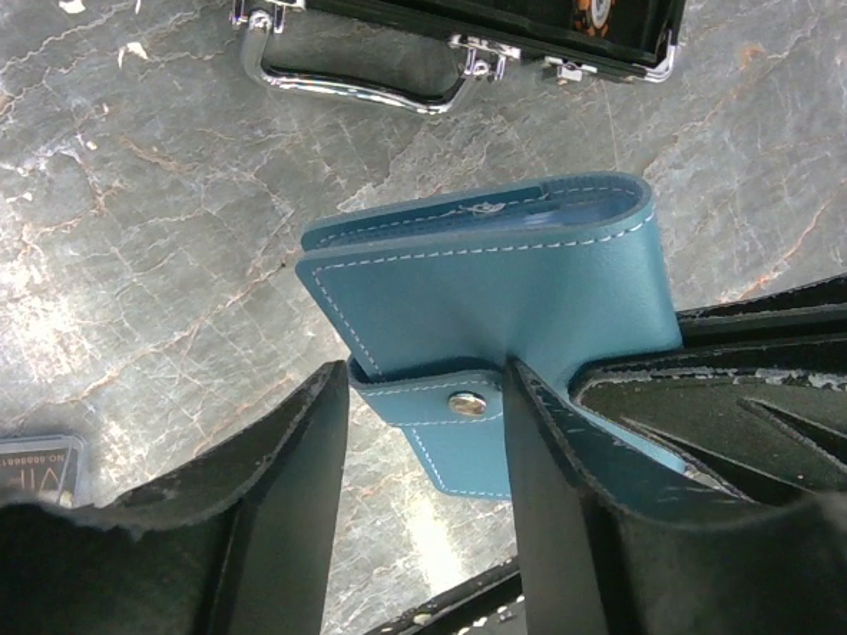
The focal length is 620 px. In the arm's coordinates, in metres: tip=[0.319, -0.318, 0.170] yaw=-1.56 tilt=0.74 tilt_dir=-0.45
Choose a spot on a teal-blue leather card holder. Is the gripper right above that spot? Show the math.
Teal-blue leather card holder: at (466, 281)
Going straight down, the gripper lands at: (420, 372)
Offset right in the image ≈ 0.003 m
Offset up in the image ≈ 0.026 m
Image right, in the arm's axes = (cos(yaw), sin(yaw)) = (cos(-1.56), sin(-1.56)) = (0.011, -1.000)
Image up, in the arm's axes = (-sin(yaw), cos(yaw)) = (1.000, 0.011)
Move = offset right × image right + offset up × image up = 0.003 × (0.011, -1.000) + 0.026 × (1.000, 0.011) = (0.026, -0.003) m
New position = tip + move = (0.319, -0.318) + (0.026, -0.003) = (0.345, -0.321) m
Length of the move = √(0.026² + (-0.003)²) = 0.026 m
Lined up (within 0.02 m)? 0.026 ≥ 0.02, so no
